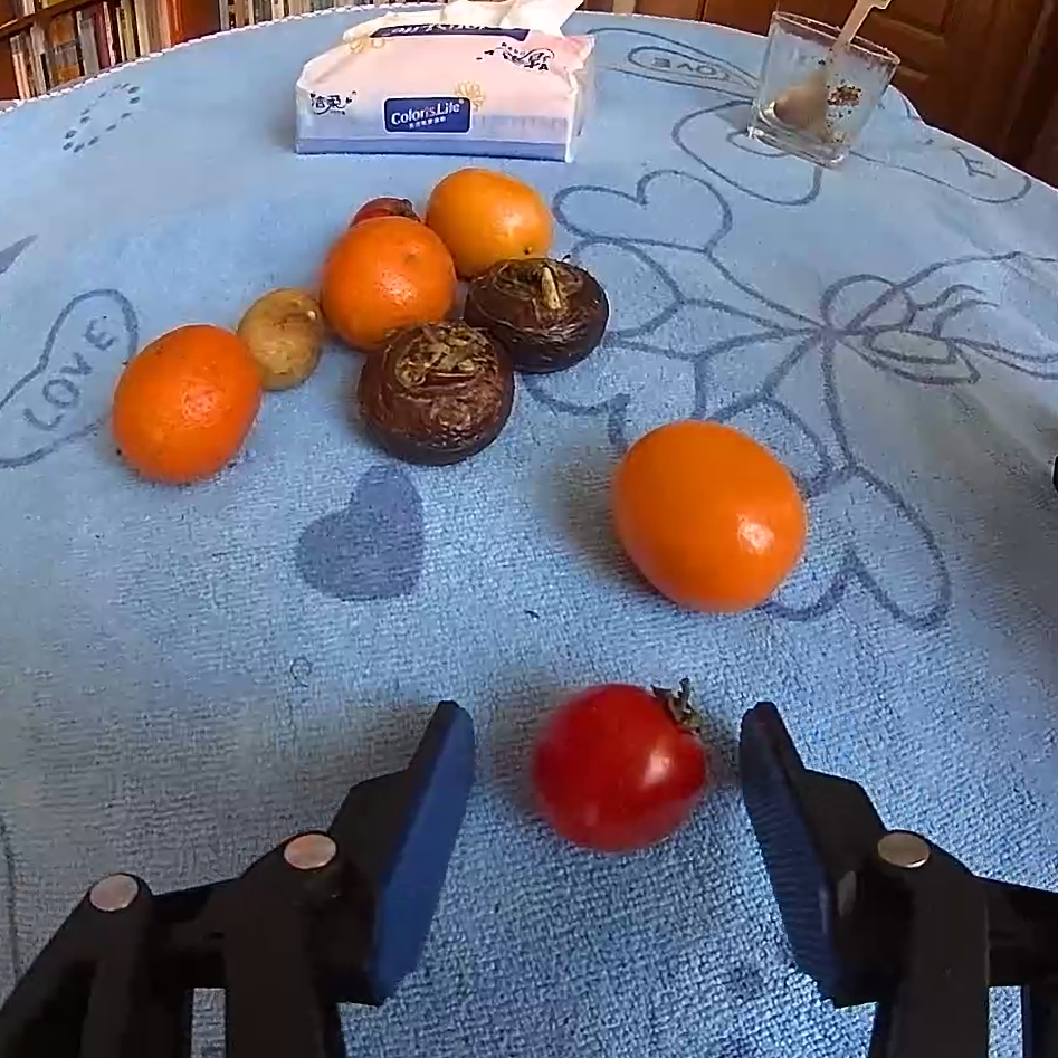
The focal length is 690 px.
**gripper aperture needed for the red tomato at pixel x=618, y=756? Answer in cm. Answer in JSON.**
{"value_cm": 2.8}

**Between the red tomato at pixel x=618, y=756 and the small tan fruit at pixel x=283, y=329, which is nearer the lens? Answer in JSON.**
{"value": "red tomato"}

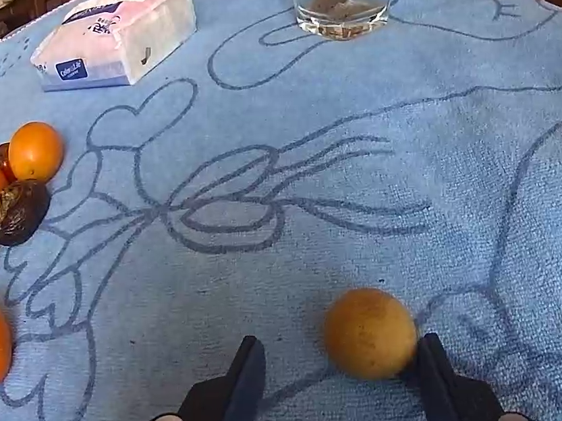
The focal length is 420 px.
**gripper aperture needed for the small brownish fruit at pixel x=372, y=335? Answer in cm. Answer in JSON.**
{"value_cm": 2.6}

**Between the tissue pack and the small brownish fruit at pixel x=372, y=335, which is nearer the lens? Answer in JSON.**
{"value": "small brownish fruit"}

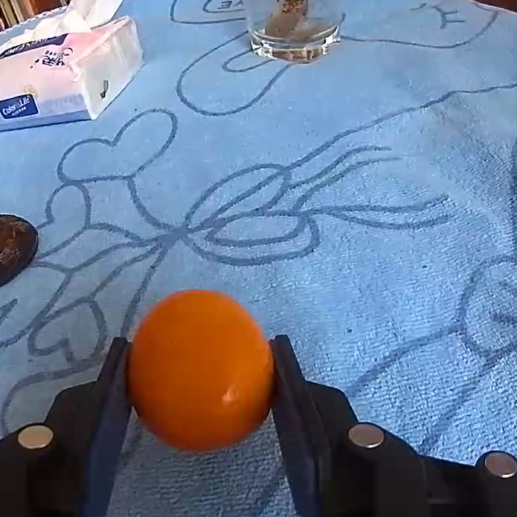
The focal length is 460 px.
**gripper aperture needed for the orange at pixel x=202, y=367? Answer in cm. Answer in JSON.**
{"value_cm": 3.5}

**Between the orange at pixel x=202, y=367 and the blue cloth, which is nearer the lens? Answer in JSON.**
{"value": "orange"}

